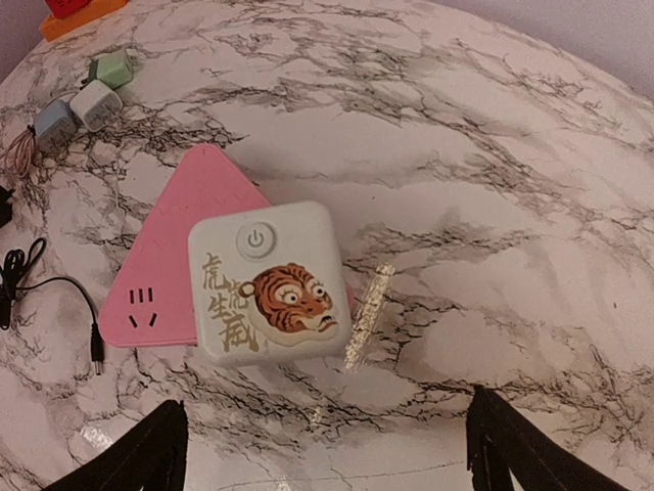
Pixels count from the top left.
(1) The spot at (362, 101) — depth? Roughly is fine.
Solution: ~0.27 m
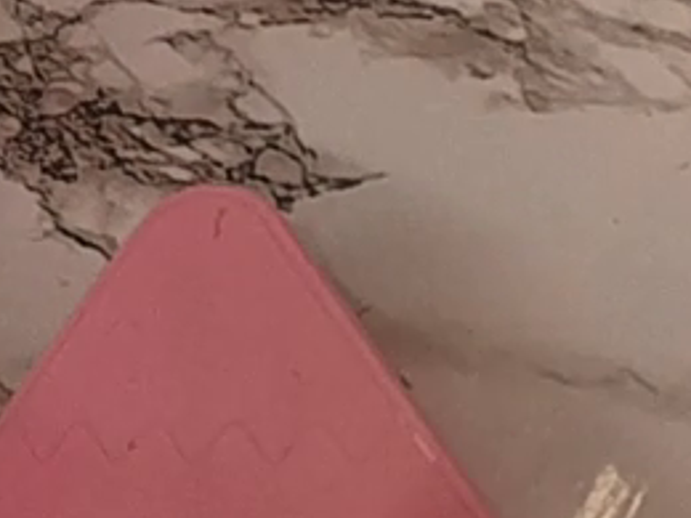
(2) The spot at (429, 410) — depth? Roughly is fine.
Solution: ~0.17 m
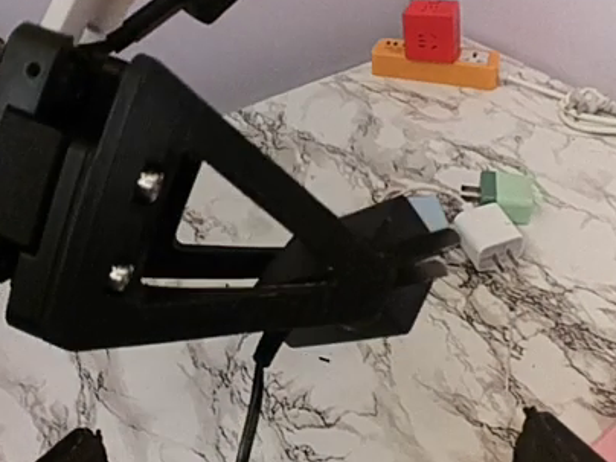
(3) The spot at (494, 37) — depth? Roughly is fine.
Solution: ~0.68 m
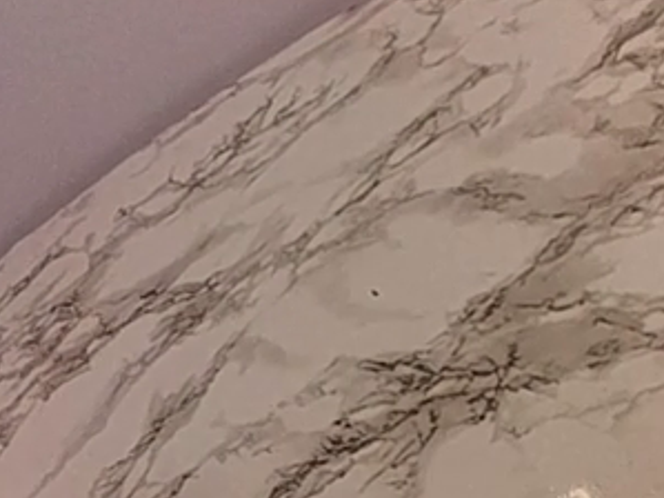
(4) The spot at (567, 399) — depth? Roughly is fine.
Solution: ~0.28 m
